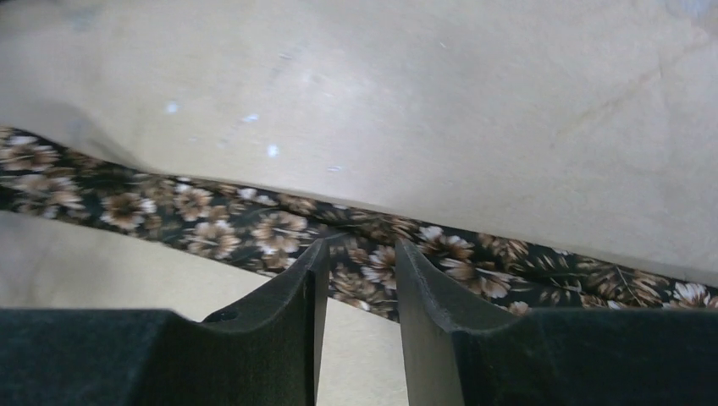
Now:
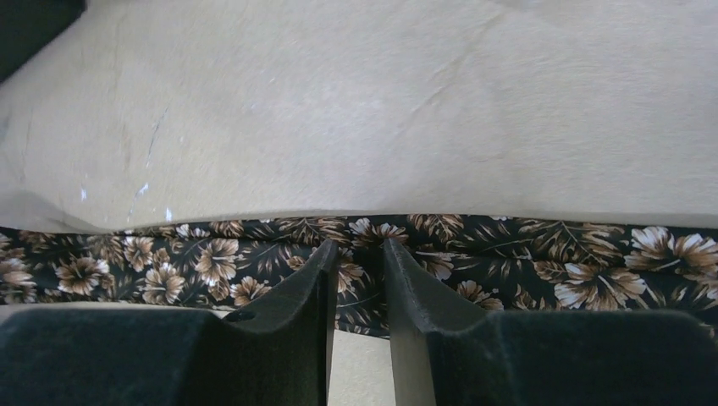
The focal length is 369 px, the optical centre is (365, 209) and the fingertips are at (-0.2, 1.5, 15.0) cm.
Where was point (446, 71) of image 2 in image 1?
[631, 82]
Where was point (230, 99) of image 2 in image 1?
[384, 50]
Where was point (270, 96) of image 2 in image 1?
[432, 59]
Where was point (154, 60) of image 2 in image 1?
out of view
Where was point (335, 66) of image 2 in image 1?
[515, 47]
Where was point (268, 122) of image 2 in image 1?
[423, 84]
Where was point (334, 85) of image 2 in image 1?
[509, 67]
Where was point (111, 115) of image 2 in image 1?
[233, 32]
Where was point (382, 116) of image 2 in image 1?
[550, 108]
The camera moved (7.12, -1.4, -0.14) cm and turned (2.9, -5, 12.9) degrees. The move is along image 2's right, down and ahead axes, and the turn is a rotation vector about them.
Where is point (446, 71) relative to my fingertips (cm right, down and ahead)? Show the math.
Match in image 1: (631, 82)
Lens distortion: small
With the camera's turn undone = (631, 82) rotated by (-2.9, 5, -12.9) degrees = (641, 33)
Disparity in x = 641 - 446 = 195 px
Pixels from centre = 641 - 365 = 276 px
Depth = (focal length × move right - pixels from centre × move ahead) / disparity = (369 × 7.12 - 276 × (-0.14)) / 195 = (2627.28 - (-38.64)) / 195 = 2665.92 / 195 = 13.7 cm
Right of the camera = (x - centre x) × depth / focal length = (446 - 365) × 13.7 / 369 = 3.0 cm
Down from the camera = (y - centre y) × depth / focal length = (71 - 209) × 13.7 / 369 = -5.1 cm
From the fingertips = (right, down, depth) - fingertips = (3.0, -5.1, 13.7) - (-0.2, 1.5, 15.0) = (3.2, -6.6, -1.3) cm
Is that point where the fingertips would close? no
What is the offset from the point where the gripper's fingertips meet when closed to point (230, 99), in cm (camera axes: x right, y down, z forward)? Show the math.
Match in image 1: (384, 50)
Lens distortion: small
With the camera's turn undone = (384, 50) rotated by (-2.9, 5, -12.9) degrees = (382, 67)
Disparity in x = 382 - 230 = 152 px
Pixels from centre = 382 - 365 = 17 px
Depth = (focal length × move right - pixels from centre × move ahead) / disparity = (369 × 7.12 - 17 × (-0.14)) / 152 = (2627.28 - (-2.38)) / 152 = 2629.66 / 152 = 17.3 cm
Right of the camera = (x - centre x) × depth / focal length = (230 - 365) × 17.3 / 369 = -6.3 cm
Down from the camera = (y - centre y) × depth / focal length = (99 - 209) × 17.3 / 369 = -5.2 cm
From the fingertips = (right, down, depth) - fingertips = (-6.3, -5.2, 17.3) - (-0.2, 1.5, 15.0) = (-6.1, -6.7, 2.3) cm
Is that point where the fingertips would close? no
